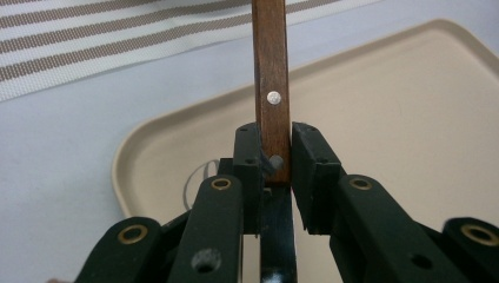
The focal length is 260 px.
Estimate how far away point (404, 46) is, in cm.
26.2
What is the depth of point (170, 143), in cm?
16.0
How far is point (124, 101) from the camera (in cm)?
16.9
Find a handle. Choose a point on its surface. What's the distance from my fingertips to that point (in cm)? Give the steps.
Where the fingertips would meet: pixel (272, 146), depth: about 11.2 cm
Handle: pixel (272, 89), depth: about 10.3 cm
Forward = object depth - fingertip depth = 10.3 - 11.2 = -0.9 cm
Right of the fingertips: about -0.1 cm
Down from the fingertips: about -2.3 cm
Total distance = sqrt(forward^2 + right^2 + down^2) = sqrt((-0.9)^2 + (-0.1)^2 + (-2.3)^2) = 2.5 cm
